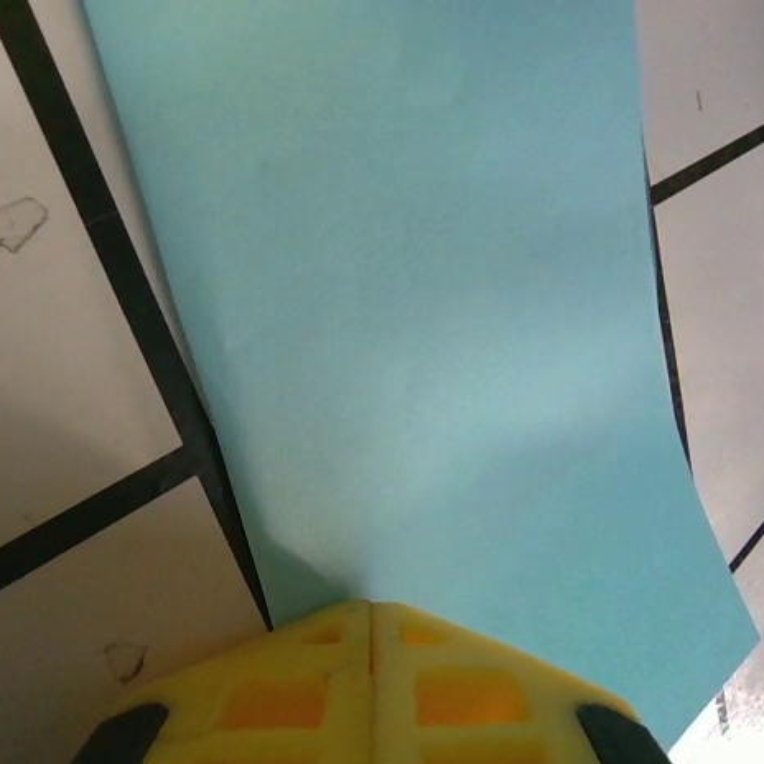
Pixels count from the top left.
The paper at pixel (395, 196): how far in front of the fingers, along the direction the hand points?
0.9 in.
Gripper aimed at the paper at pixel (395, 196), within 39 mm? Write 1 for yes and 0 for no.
0
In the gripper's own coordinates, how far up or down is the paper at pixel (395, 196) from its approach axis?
Up by 2.3 in.
